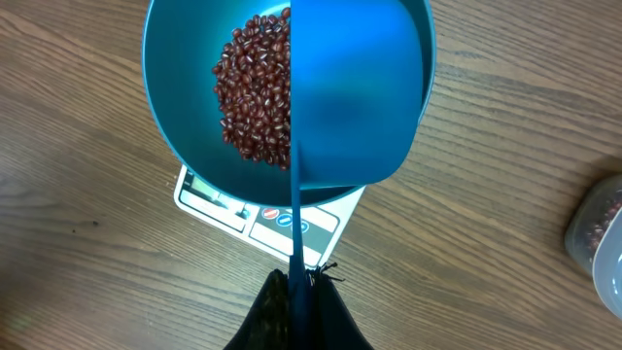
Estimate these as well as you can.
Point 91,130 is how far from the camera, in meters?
0.308 m
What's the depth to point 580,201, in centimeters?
26.0 cm
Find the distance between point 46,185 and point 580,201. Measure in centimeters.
50.3 cm
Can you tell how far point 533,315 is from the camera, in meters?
0.278 m
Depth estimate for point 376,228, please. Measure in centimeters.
28.5 cm
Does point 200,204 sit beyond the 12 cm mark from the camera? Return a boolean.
true
